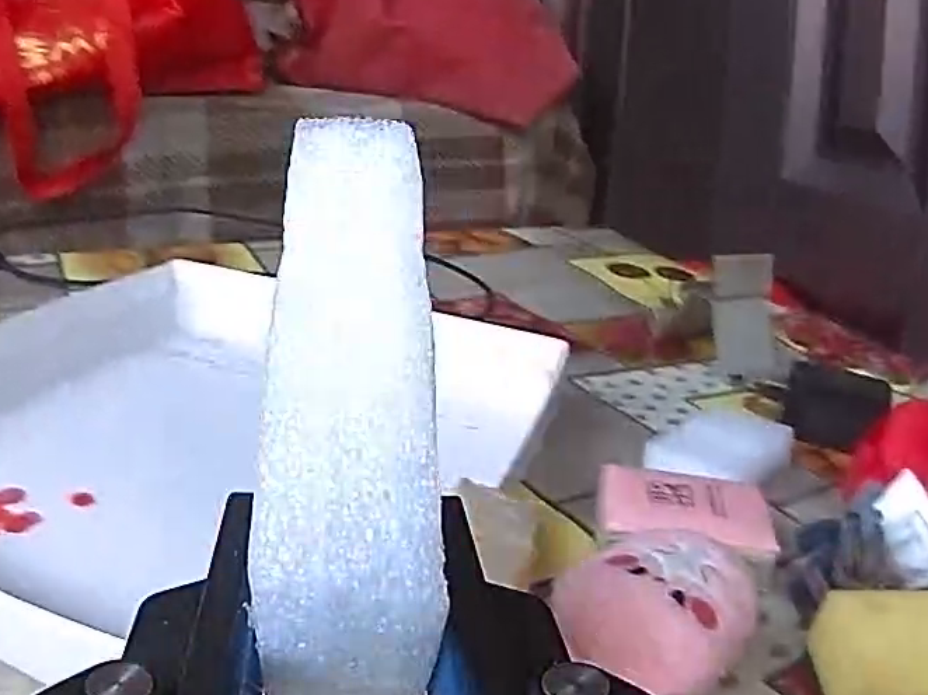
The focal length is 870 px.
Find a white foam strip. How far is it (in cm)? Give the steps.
Position in the image: (349, 412)
Opposite edges: (259, 438), (437, 430)
Size in pixels = sqrt((437 - 259)^2 + (438 - 430)^2) = 178 px
Real size: about 2.1 cm
Depth = focal length * real size / size in pixels = 870 * 2.1 / 178 = 10.3 cm
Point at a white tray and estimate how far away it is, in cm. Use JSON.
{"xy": [16, 453], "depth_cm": 36.1}
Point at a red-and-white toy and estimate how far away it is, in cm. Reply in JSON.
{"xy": [925, 484], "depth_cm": 30.0}
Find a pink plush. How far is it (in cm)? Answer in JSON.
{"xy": [658, 614], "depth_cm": 23.7}
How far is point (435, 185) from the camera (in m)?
0.888
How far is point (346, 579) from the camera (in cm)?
8.9
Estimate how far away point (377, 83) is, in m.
0.884
